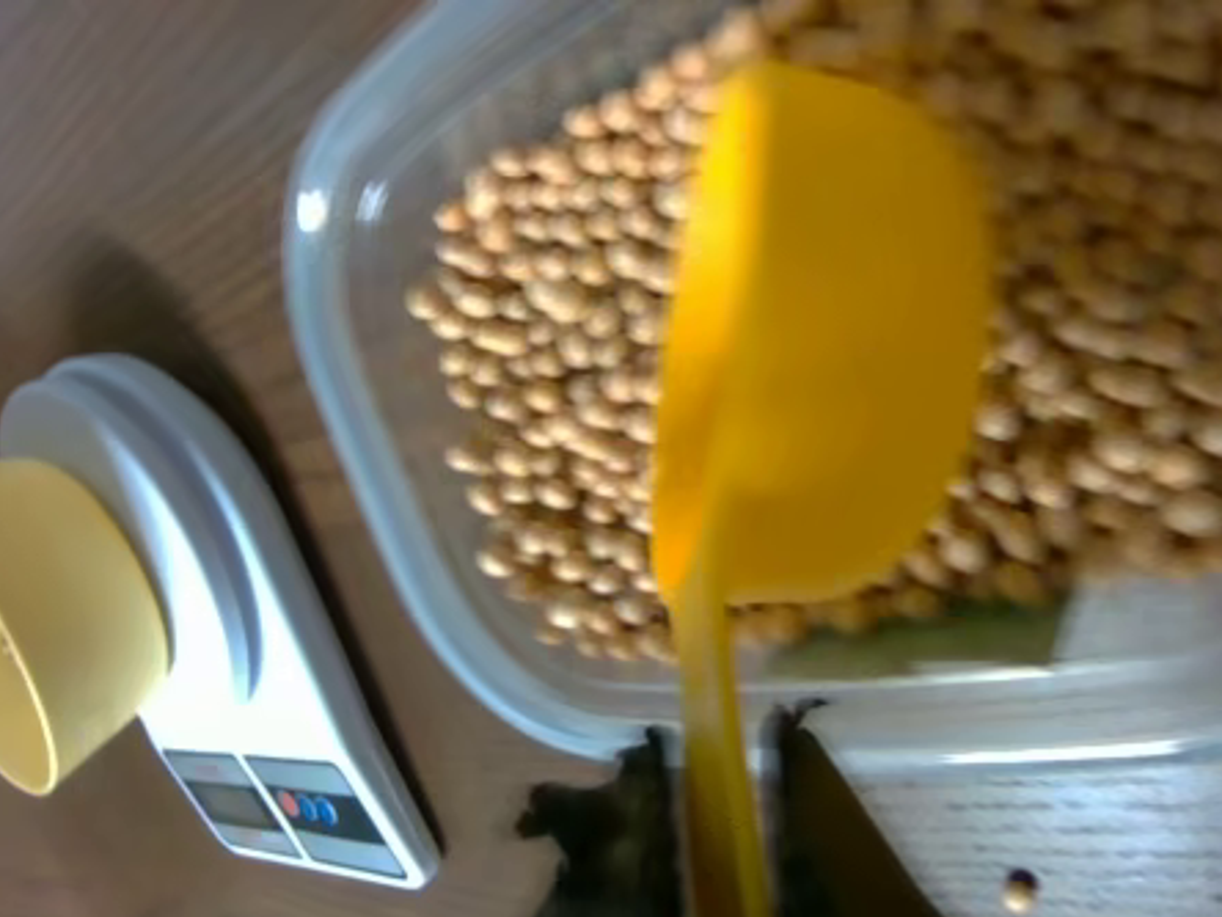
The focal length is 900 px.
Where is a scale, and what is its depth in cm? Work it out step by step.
Position in the image: (257, 720)
Edges: (76, 359), (347, 876)
Span in the image = √((347 − 76)² + (876 − 359)²) = 584 px
Real span ≈ 21.8 cm
Distance from the camera = focal length × real span / span in the image = 900 × 21.8 / 584 = 33.6 cm
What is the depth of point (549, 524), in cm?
16.6
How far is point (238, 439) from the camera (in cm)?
30.5
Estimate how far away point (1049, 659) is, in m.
0.118
